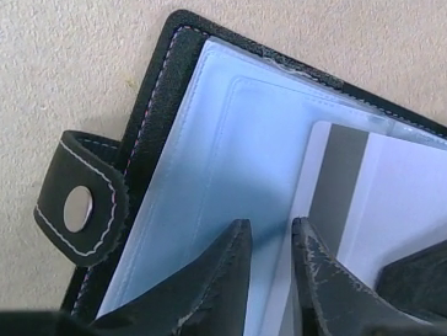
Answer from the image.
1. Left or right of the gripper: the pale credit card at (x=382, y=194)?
right
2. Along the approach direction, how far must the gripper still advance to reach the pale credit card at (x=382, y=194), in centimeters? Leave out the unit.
1.3
